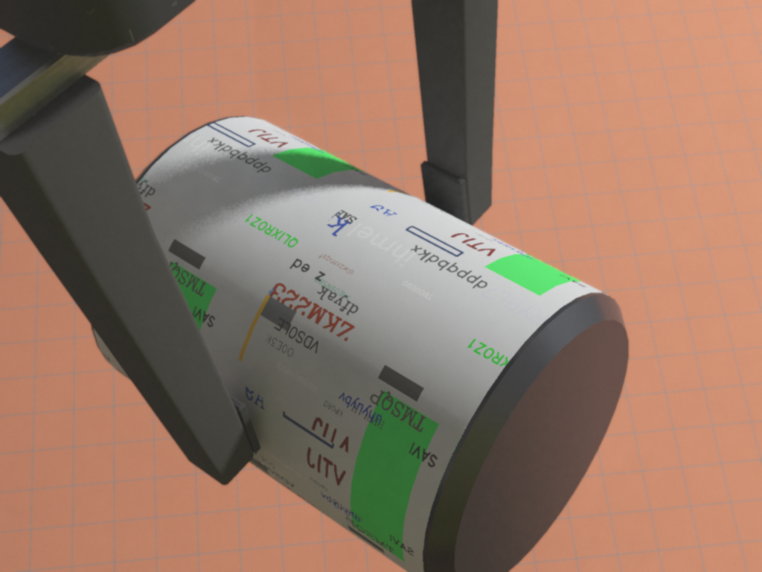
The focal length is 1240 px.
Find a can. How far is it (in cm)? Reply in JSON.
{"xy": [386, 346], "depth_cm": 25.0}
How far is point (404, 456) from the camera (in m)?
0.24
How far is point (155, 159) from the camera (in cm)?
28.9
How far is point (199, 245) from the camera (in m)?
0.27
